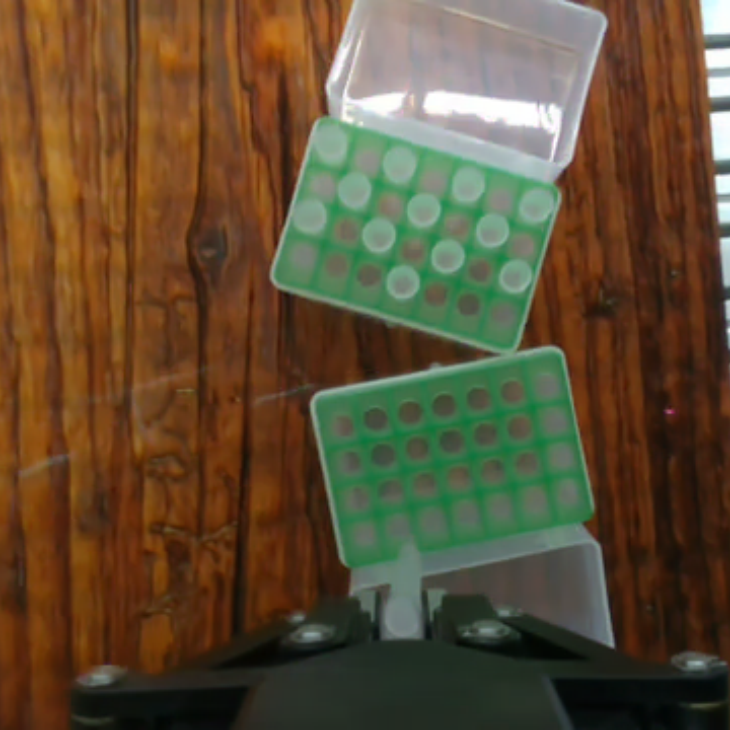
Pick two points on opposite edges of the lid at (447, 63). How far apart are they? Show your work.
True size ≈ 15.4 cm
Edge pixels: (343, 37), (584, 98)
Size in the image = √((584 − 343)² + (98 − 37)²) = 249 px
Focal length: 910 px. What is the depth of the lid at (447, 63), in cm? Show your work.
Distance = focal length × true size ÷ size in the image = 910 × 15.4 ÷ 249 = 56.3 cm
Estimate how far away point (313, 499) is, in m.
0.57
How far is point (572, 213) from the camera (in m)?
0.58
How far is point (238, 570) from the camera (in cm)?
56.3
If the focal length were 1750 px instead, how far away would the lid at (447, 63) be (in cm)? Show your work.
Distance = focal length × true size ÷ size in the image = 1750 × 15.4 ÷ 249 = 108.2 cm
